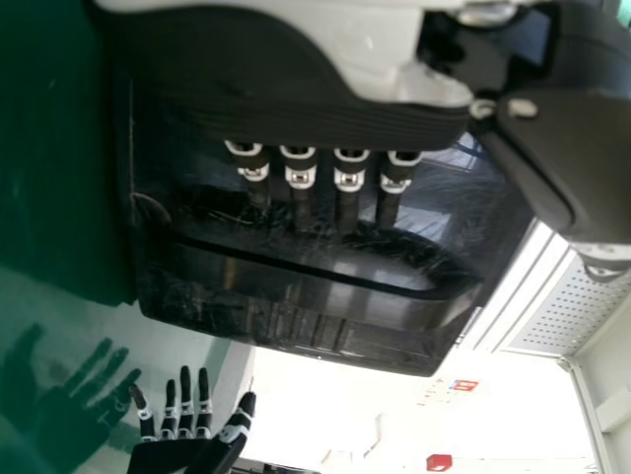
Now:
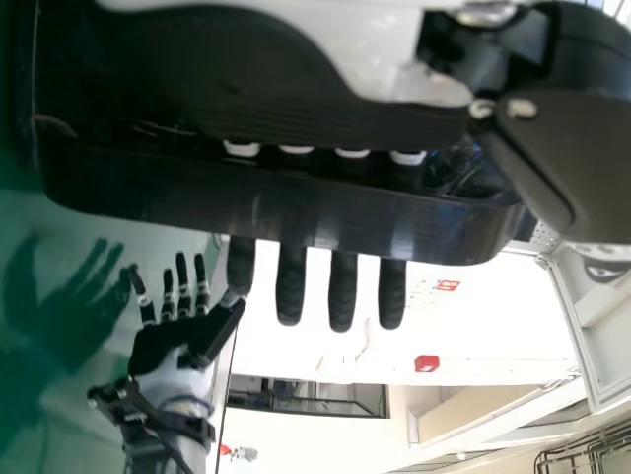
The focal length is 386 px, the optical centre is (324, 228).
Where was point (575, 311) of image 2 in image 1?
[596, 415]
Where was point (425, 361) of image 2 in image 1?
[437, 461]
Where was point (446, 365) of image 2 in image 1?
[458, 465]
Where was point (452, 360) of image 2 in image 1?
[465, 460]
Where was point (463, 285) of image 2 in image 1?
[482, 386]
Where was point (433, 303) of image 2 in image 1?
[449, 403]
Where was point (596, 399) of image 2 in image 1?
out of view
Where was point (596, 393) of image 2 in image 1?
out of view
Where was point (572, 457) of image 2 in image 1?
out of view
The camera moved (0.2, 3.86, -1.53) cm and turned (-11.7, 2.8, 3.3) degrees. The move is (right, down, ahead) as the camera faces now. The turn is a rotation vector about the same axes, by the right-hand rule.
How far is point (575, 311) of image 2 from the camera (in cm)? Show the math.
Match in image 1: (596, 415)
Lens distortion: too large to triangulate
Depth by eye ≈ 71.2 cm
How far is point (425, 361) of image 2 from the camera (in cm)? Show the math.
Match in image 1: (437, 461)
Lens distortion: too large to triangulate
Depth by eye ≈ 117.2 cm
